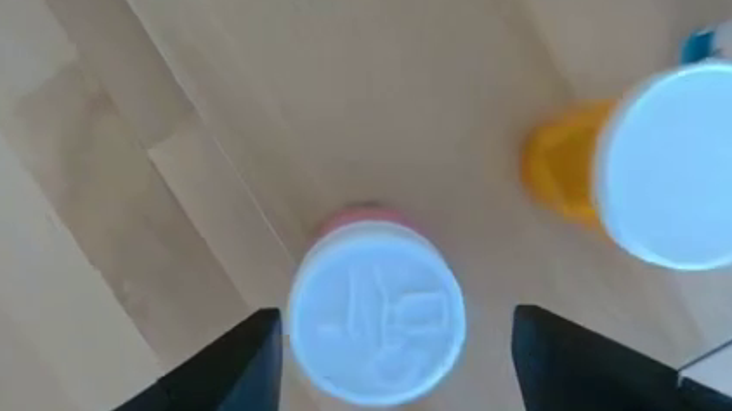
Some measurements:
(1) pointing at the orange bottle at (684, 167): required horizontal and vertical move
Use centimetres. Format: JSON Count right and up as positive.
Solution: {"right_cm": 6.4, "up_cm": 2.9}
(2) Give me the range from the camera to the orange bottle at (684, 167). Use centimetres. Format: JSON
Solution: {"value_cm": 12.0}
